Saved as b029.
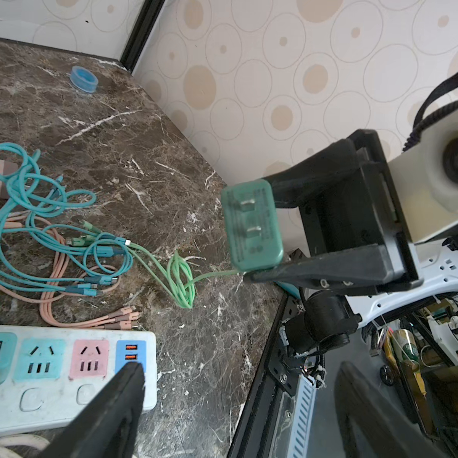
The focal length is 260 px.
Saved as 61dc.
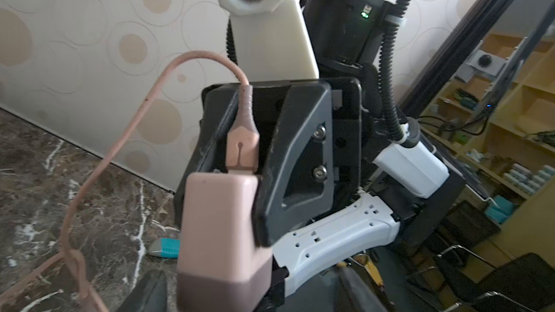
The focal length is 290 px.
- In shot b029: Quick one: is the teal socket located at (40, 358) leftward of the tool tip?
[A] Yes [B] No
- A
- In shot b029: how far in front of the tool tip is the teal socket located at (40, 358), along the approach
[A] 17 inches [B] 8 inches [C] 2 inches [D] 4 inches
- D
